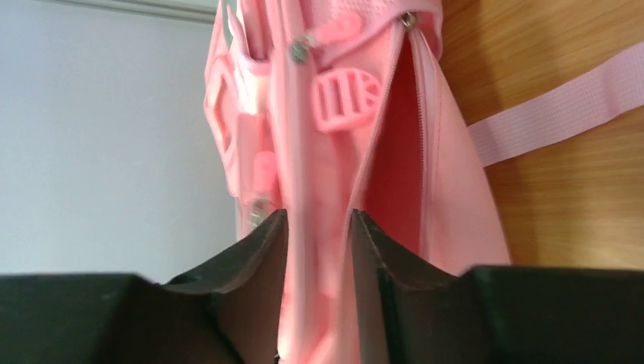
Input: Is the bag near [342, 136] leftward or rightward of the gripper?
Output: right
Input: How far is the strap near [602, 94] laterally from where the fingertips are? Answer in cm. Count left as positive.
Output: -13.8
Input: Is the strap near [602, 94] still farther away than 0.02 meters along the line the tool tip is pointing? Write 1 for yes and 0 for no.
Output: 1
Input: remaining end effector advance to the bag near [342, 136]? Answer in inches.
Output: 0.9
